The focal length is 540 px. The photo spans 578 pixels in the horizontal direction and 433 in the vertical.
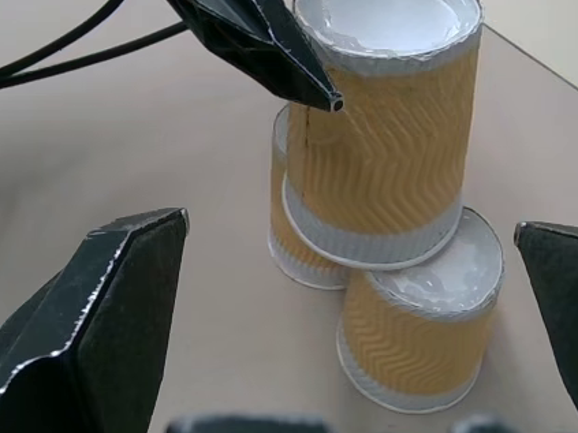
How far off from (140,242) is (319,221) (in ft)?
0.385

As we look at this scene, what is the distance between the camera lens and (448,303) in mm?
186

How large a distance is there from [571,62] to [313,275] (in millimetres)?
260

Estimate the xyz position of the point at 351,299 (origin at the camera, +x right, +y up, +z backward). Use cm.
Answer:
(2.6, -3.4, -21.9)

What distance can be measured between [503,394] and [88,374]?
225 mm

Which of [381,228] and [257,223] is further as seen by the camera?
[257,223]

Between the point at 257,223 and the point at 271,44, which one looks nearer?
the point at 271,44

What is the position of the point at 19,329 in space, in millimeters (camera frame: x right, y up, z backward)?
(-31, -13, -64)

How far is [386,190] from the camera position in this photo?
170 mm

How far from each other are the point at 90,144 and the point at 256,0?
0.842 feet

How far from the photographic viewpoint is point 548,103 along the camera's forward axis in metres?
0.353

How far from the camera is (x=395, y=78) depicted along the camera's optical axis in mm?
141

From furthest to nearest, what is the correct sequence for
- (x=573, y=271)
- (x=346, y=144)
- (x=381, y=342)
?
(x=381, y=342) > (x=346, y=144) > (x=573, y=271)

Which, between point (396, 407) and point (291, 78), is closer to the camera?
point (291, 78)

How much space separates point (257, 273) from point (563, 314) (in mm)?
212

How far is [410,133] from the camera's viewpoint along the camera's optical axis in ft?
0.509

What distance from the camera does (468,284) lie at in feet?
0.621

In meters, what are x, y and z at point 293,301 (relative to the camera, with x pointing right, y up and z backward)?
(0.002, -0.043, -0.277)

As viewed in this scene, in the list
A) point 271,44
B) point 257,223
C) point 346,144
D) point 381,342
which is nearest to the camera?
point 271,44

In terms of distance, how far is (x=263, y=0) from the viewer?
0.125 meters

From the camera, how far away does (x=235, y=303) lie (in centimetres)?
27.9

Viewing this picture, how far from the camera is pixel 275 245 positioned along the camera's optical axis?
0.288m

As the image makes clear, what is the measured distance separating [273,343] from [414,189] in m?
0.126
